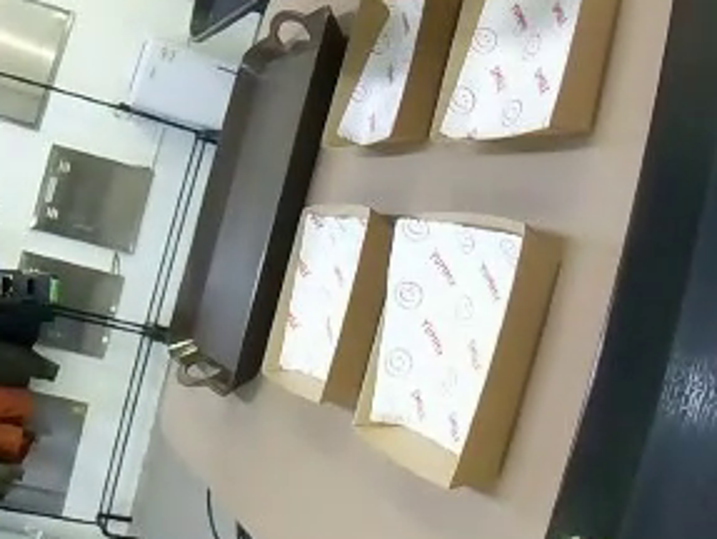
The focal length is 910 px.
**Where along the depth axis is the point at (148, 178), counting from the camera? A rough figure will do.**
437 cm

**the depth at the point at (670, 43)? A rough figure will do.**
39 cm

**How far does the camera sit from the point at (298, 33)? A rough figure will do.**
97 cm

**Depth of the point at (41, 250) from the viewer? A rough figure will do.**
418 cm

